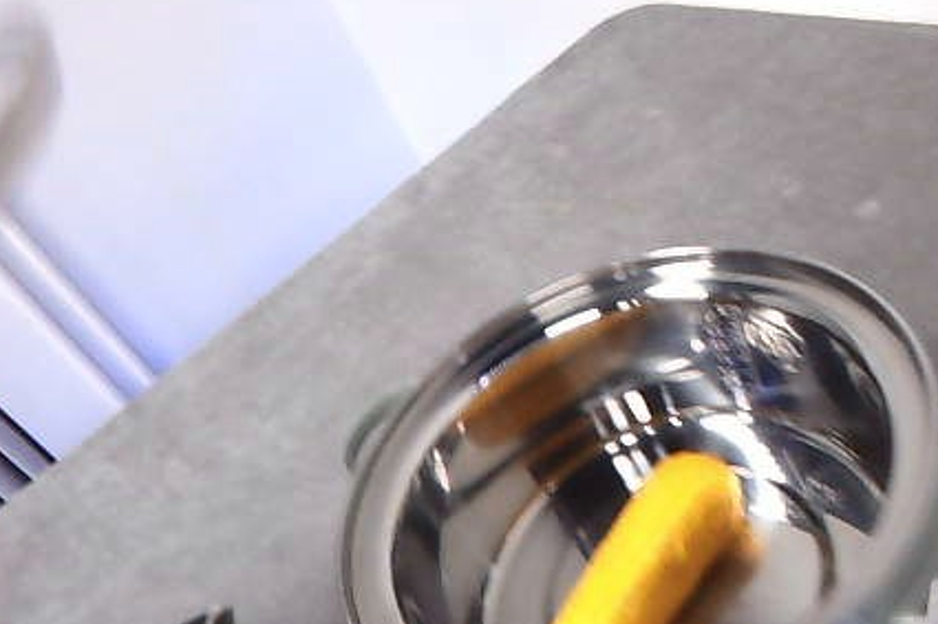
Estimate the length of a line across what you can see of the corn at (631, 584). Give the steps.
True size ≈ 4.8 cm
Endpoints: (591, 554), (680, 620)
Apparent size = √((680 - 591)² + (620 - 554)²) = 111 px
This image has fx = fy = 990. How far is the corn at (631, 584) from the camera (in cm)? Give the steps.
Distance from the camera = focal length × true size / apparent size = 990 × 4.8 / 111 = 42.8 cm
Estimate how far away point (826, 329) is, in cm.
39.5
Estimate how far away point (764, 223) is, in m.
0.662
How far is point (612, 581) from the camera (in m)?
0.401
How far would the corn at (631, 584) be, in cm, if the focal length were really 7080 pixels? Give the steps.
Distance from the camera = focal length × true size / apparent size = 7080 × 4.8 / 111 = 306.2 cm
